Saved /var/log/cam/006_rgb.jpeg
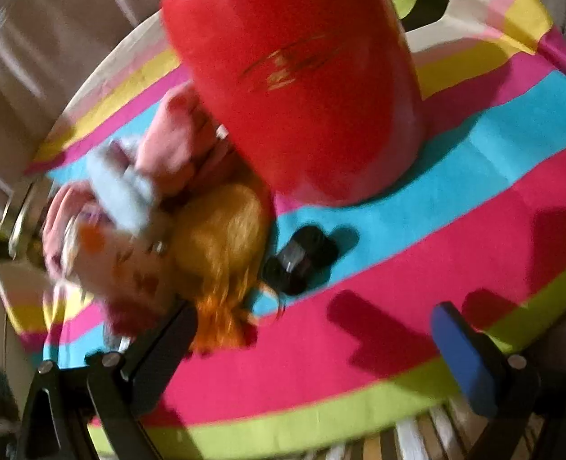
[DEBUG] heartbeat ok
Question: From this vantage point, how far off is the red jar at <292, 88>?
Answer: The camera sees the red jar at <292, 88> at a depth of 11.0cm.

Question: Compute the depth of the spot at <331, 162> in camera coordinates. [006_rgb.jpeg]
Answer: The depth at the spot at <331, 162> is 14.7cm.

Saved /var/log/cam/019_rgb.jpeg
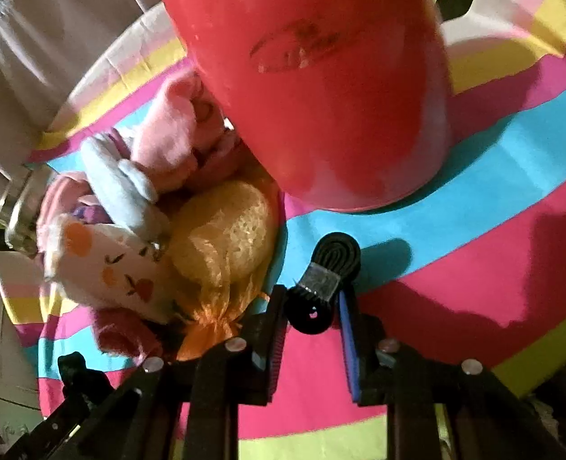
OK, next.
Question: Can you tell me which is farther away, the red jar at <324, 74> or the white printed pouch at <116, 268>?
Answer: Of the red jar at <324, 74> and the white printed pouch at <116, 268>, the one sitting further away is the white printed pouch.

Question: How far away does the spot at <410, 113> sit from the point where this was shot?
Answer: The spot at <410, 113> is at a depth of 9.1cm.

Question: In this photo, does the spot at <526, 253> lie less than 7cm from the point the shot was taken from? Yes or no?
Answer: no

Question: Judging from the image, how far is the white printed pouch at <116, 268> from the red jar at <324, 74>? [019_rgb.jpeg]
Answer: The Euclidean distance from the white printed pouch at <116, 268> to the red jar at <324, 74> measures 14.8cm.

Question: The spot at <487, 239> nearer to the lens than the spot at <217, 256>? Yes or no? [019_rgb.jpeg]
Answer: yes

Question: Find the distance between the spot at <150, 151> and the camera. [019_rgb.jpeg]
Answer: The distance between the lens and the spot at <150, 151> is 15.8cm.

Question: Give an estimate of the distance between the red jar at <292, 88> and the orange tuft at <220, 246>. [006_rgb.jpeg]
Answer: Straight-line distance, the red jar at <292, 88> to the orange tuft at <220, 246>: 11.4cm.

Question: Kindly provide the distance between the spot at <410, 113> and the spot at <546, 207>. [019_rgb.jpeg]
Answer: The Euclidean distance from the spot at <410, 113> to the spot at <546, 207> measures 9.5cm.

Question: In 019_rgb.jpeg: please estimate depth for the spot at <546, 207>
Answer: The z-distance from the camera to the spot at <546, 207> is 9.5cm.

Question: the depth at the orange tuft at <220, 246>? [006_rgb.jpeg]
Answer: Relative to the camera, the orange tuft at <220, 246> sits at a depth of 18.5cm.

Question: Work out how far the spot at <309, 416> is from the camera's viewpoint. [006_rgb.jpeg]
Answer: The depth of the spot at <309, 416> is 13.8cm.

